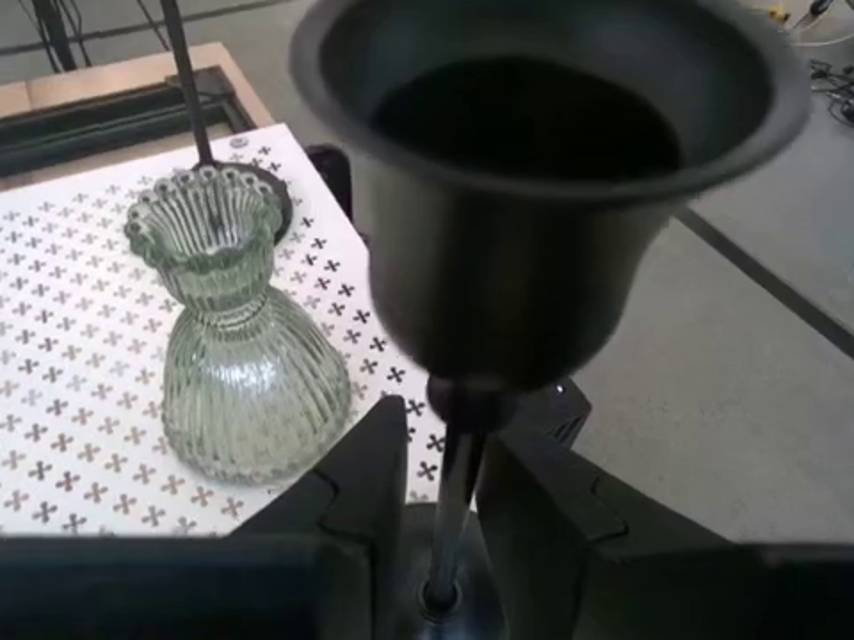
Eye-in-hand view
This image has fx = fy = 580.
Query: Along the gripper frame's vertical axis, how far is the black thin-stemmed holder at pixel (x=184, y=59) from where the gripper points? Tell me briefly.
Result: Move 2.9 in up.
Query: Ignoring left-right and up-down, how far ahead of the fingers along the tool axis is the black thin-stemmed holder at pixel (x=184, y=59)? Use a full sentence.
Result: Depth-wise, along the approach, the black thin-stemmed holder at pixel (x=184, y=59) lies in front of the fingers by 5.4 in.
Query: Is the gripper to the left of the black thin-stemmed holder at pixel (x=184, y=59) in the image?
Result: Nope.
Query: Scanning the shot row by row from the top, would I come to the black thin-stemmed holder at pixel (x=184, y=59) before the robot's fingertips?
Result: Yep.
